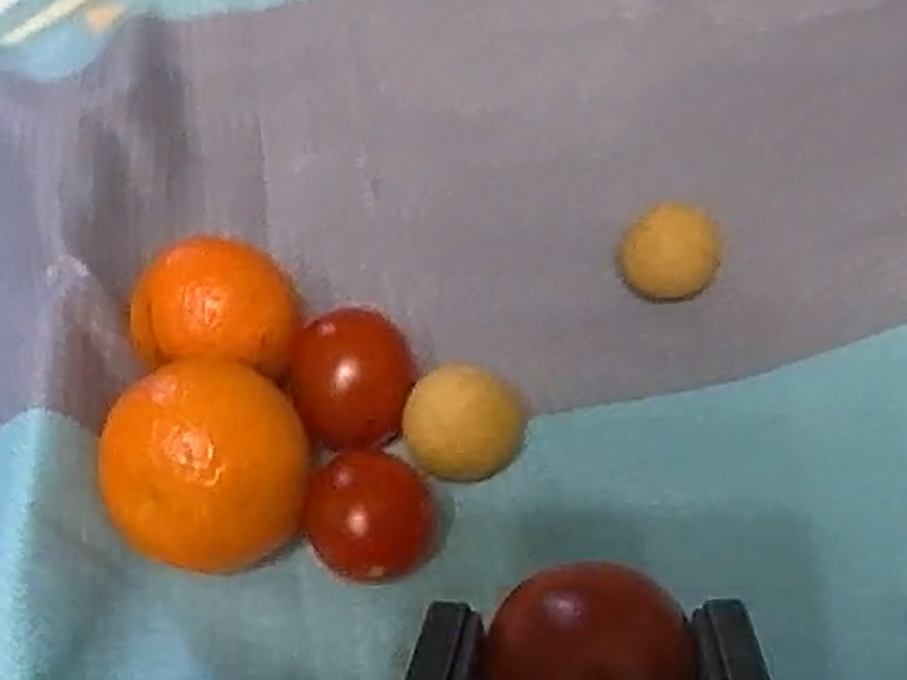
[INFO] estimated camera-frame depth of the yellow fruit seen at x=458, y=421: 0.218 m
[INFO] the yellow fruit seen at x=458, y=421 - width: 0.027 m
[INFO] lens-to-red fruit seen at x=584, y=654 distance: 0.108 m
